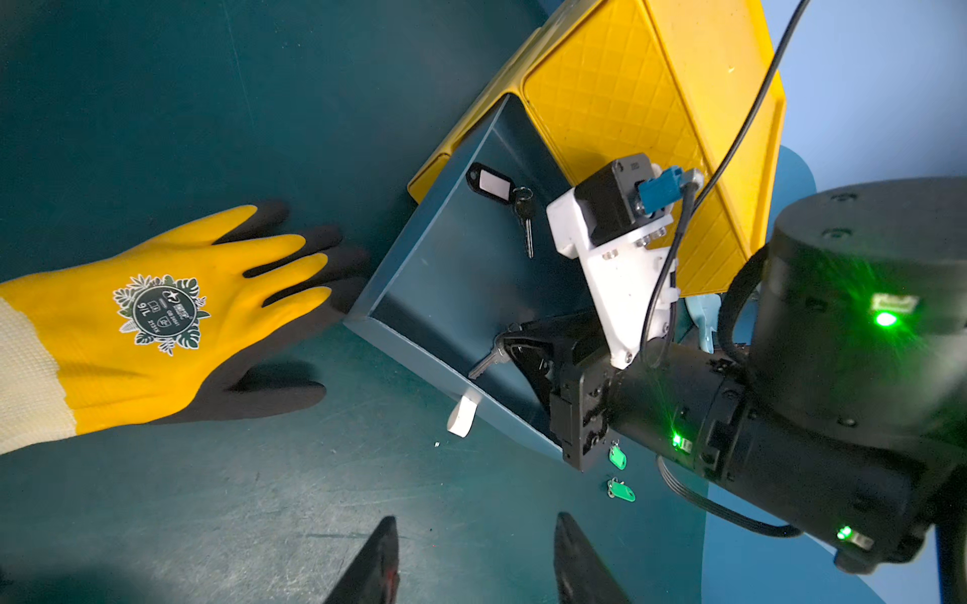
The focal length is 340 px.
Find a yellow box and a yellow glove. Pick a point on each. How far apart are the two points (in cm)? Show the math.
Yellow box: at (632, 76), depth ≈ 16.6 cm
Yellow glove: at (136, 336), depth ≈ 18.1 cm
Difference across the image ≈ 28.7 cm
Depth difference = 18.1 − 16.6 = 1.5 cm
Total distance = √(difference across the image² + depth difference²) = √(28.7² + 1.5²) = 28.7 cm
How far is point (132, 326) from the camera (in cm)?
18.1
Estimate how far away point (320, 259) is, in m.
0.230
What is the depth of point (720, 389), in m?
0.150
